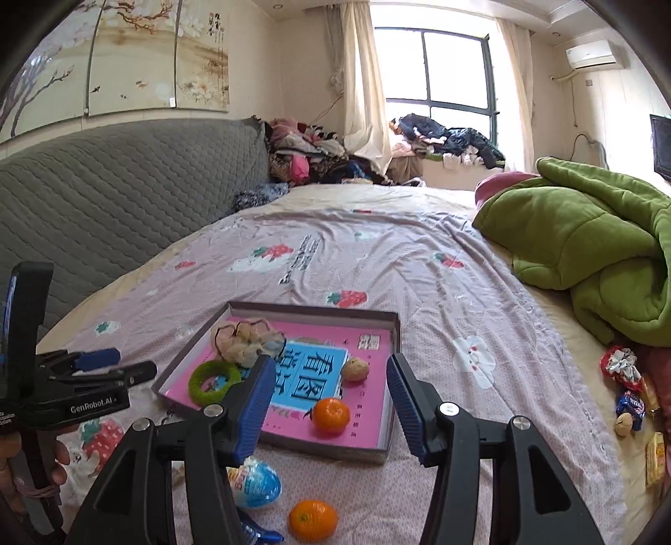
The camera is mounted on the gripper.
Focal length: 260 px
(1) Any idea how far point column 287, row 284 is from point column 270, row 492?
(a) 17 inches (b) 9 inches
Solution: (a) 17 inches
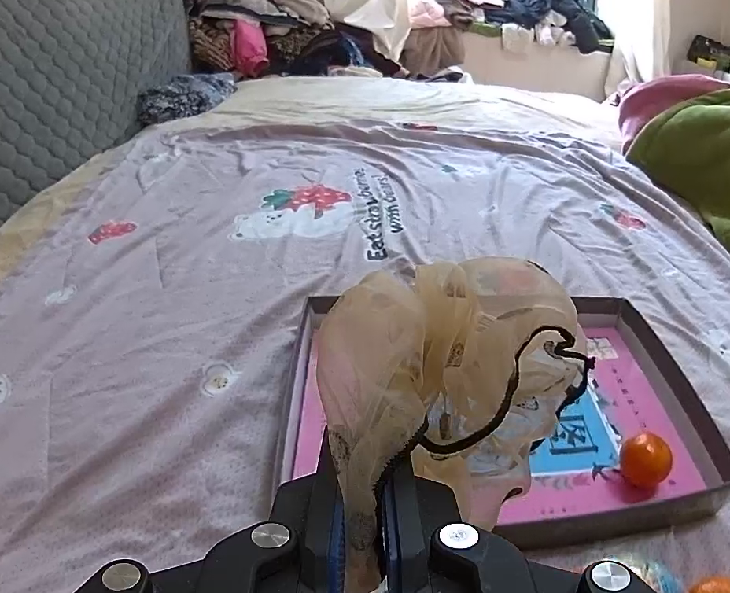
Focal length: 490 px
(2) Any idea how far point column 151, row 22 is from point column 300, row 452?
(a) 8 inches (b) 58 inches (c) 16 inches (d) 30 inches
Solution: (b) 58 inches
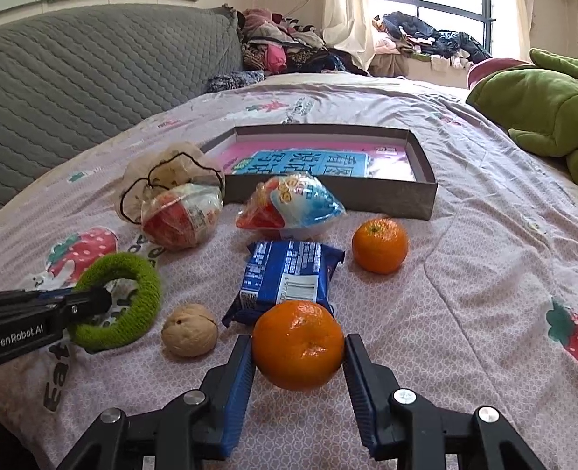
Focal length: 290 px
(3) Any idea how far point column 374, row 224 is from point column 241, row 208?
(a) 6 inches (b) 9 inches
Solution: (a) 6 inches
